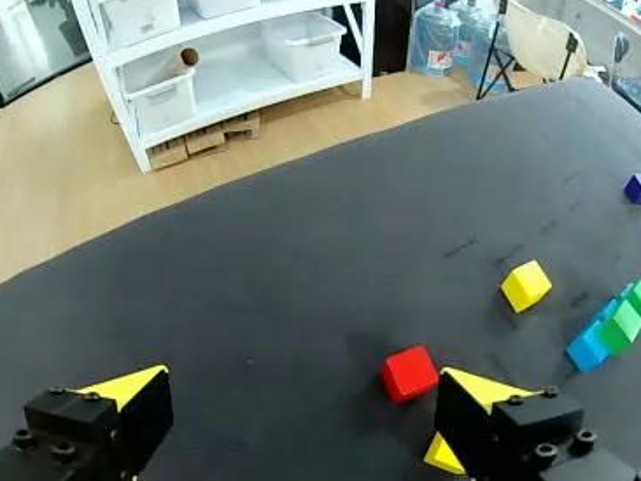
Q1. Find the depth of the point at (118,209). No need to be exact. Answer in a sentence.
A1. From where the picture was taken, the point at (118,209) is about 137 centimetres away.

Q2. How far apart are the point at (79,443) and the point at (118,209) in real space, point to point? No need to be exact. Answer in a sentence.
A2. distance from the point at (79,443) to the point at (118,209) is roughly 154 centimetres

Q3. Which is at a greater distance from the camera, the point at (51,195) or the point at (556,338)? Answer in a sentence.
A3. Measured from the camera, the farther of the point at (51,195) and the point at (556,338) is the point at (51,195).

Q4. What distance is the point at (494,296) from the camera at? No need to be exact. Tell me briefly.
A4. The depth of the point at (494,296) is 31 centimetres.

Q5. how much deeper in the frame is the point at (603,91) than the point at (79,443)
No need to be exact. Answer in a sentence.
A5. The point at (603,91) is farther from the camera than the point at (79,443) by 51 centimetres.

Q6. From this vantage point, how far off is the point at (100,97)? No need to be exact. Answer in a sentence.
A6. As far as I can tell, the point at (100,97) is 194 centimetres from the camera.

